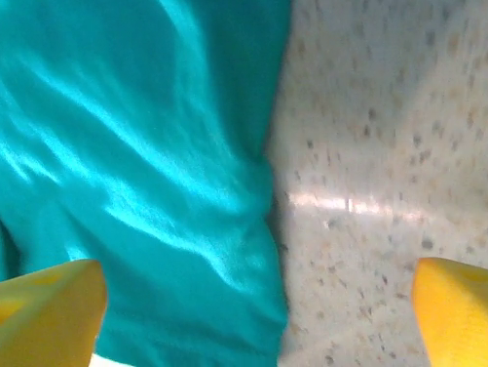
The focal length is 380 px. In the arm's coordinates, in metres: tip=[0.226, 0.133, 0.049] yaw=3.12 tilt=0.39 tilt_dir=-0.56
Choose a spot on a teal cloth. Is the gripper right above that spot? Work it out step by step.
Teal cloth: at (116, 29)
Where the gripper would land: (297, 210)
Offset right in the picture ≈ -0.059 m
Offset up in the picture ≈ 0.060 m
Picture right, in the arm's axes = (cos(yaw), sin(yaw)) = (cos(3.12), sin(3.12)) = (-1.000, 0.022)
Picture up, in the arm's axes = (-sin(yaw), cos(yaw)) = (-0.022, -1.000)
Move = offset right * picture right + offset up * picture up = -0.059 * (-1.000, 0.022) + 0.060 * (-0.022, -1.000) = (0.058, -0.061) m
Target = tip + move = (0.226, 0.133) + (0.058, -0.061) = (0.284, 0.072) m
Length of the move = sqrt(0.058^2 + (-0.061)^2) = 0.084 m
Lined up (within 0.02 m)? 0.084 >= 0.02, so no
